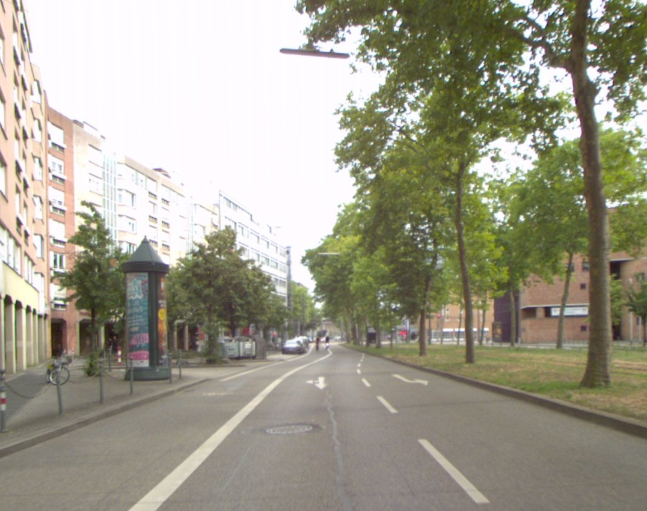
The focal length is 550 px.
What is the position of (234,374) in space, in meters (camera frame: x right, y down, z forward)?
(-4.15, 5.64, 25.12)

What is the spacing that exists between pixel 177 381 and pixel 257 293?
71.8 feet

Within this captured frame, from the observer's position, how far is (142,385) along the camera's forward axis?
18.9 m

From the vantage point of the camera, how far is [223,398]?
50.8ft

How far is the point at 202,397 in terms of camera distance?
15.9 m

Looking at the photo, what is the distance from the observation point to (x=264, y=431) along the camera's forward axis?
9.57 metres

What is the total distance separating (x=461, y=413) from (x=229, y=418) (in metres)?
4.86

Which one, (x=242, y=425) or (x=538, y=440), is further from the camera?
(x=242, y=425)

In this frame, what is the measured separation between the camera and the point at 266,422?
10532 mm

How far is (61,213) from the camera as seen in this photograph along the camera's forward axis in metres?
47.9

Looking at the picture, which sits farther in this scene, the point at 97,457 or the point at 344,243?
the point at 344,243

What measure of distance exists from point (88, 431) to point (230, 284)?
68.4 feet

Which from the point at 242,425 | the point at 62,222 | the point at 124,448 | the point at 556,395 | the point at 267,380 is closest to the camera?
the point at 124,448

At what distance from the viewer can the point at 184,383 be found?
19680 millimetres

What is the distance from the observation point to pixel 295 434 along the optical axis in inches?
358

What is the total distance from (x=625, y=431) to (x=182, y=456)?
6519 mm

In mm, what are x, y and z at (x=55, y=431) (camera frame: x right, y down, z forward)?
(-4934, 3245, 9738)

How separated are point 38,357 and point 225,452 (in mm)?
30851

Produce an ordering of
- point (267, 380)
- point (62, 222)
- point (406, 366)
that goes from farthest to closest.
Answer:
point (62, 222) → point (406, 366) → point (267, 380)

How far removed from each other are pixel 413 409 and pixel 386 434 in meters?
3.14

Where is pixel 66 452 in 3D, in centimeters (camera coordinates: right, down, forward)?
(-406, 312, 829)

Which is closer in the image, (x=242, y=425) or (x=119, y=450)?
(x=119, y=450)

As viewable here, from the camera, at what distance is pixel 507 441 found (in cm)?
794
